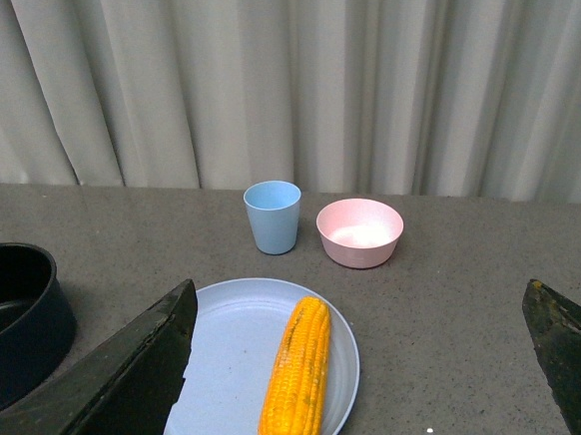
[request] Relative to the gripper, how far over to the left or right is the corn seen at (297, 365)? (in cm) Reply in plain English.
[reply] The side offset from the fingertips to the corn seen at (297, 365) works out to 2.7 cm to the left.
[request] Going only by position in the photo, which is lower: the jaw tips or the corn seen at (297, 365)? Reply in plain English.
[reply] In the photo, the corn seen at (297, 365) appears lower than the jaw tips.
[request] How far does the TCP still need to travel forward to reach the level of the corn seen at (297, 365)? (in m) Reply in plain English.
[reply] In the gripper's forward direction, the gap from the tips to the corn seen at (297, 365) measures 0.149 m.
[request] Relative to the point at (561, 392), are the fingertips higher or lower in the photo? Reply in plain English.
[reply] The fingertips are higher in the photo.
